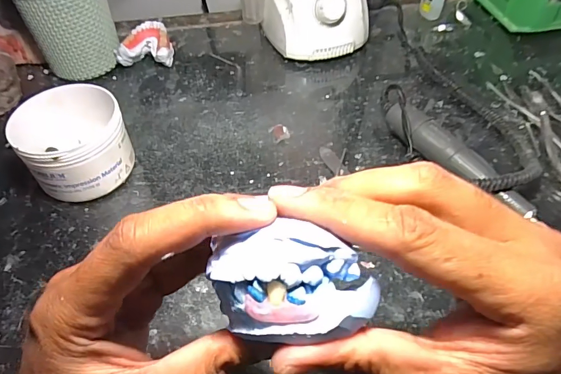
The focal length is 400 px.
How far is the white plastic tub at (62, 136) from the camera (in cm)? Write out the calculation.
Endpoints: (55, 86), (93, 200)
True span ≈ 10.7 cm
Span in pixels = √((93 - 55)² + (200 - 86)²) = 120 px
Distance = focal length × true span / span in pixels = 400 × 10.7 / 120 = 35.7 cm
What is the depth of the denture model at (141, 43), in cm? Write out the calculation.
Endpoints: (115, 51), (174, 51)
True span ≈ 7.1 cm
Span in pixels = 174 - 115 = 59 px
Distance = focal length × true span / span in pixels = 400 × 7.1 / 59 = 48.1 cm
